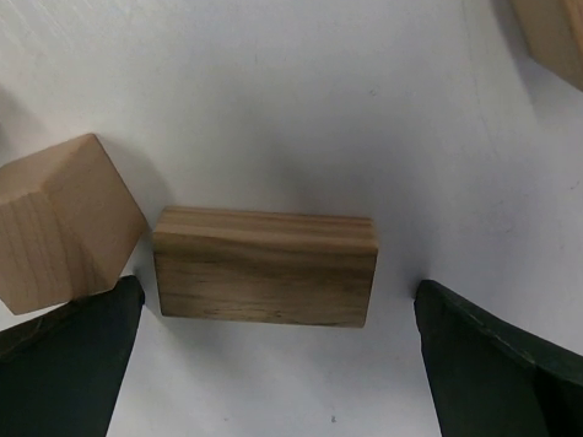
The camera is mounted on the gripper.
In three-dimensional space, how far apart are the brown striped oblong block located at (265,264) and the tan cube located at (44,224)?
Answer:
Best guess: 54 mm.
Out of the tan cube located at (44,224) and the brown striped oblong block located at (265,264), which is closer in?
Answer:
Pretty sure it's the tan cube.
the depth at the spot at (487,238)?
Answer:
138 mm or so.
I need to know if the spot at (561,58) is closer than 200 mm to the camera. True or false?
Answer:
true
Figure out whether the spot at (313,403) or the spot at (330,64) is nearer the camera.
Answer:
The closer one is the spot at (330,64).
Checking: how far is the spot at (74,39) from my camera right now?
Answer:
Estimated at 113 mm.
